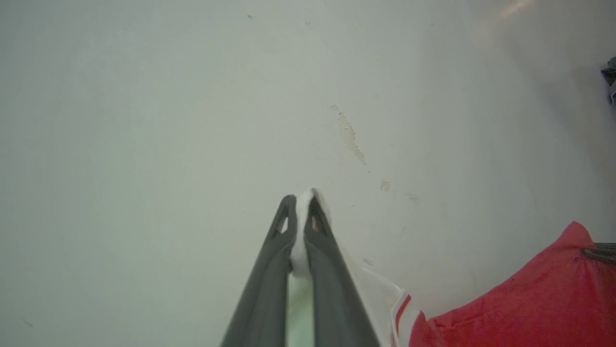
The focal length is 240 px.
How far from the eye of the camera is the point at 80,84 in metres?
0.238

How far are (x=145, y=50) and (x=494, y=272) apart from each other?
0.516 metres

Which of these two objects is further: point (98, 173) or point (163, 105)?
point (163, 105)

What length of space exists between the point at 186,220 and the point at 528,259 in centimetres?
45.9

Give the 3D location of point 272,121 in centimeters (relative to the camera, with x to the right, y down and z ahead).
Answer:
(-4.1, -5.4, 28.5)

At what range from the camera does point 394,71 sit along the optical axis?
364 mm

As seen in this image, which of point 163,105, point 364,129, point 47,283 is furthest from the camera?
point 364,129

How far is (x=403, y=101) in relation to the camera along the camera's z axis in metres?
0.351

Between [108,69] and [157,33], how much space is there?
69 millimetres

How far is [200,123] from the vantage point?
0.265 meters

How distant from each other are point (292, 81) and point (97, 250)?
27.1 cm

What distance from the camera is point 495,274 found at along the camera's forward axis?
0.309 m

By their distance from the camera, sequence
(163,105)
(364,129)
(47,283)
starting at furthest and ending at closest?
(364,129), (163,105), (47,283)

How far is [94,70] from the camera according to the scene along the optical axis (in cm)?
24.6

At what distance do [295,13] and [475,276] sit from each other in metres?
0.443

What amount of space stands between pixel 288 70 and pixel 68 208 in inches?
10.81

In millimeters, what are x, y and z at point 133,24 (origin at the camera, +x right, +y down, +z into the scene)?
(-201, -165, 269)

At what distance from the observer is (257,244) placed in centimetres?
24.6

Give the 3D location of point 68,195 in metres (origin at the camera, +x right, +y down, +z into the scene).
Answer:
(-0.220, 0.026, 0.212)

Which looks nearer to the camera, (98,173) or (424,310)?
(98,173)

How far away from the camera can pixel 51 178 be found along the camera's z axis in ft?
0.692

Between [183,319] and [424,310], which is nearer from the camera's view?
[183,319]

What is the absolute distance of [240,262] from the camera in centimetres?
23.9
